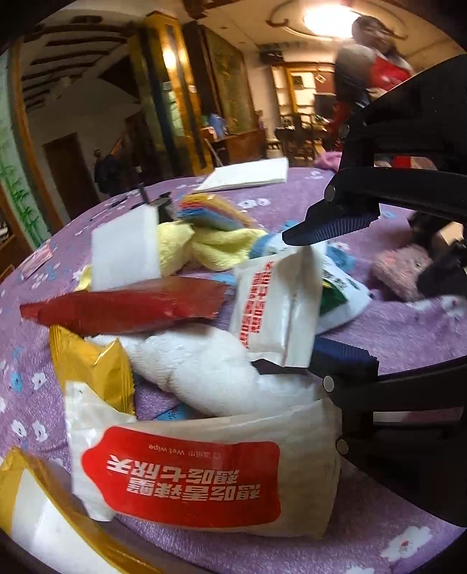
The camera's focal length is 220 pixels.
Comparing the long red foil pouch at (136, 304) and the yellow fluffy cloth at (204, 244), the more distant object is the yellow fluffy cloth.
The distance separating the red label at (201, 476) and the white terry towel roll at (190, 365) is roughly 0.049 m.
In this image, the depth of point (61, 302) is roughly 0.123 m.
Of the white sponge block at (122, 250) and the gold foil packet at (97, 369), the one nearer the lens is the gold foil packet.
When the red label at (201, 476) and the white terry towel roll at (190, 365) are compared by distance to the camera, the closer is the red label.
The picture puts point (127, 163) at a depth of 2.729 m.
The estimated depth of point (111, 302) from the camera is 0.110 m.
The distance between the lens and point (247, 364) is 0.097 m.
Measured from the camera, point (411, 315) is 0.117 m away.
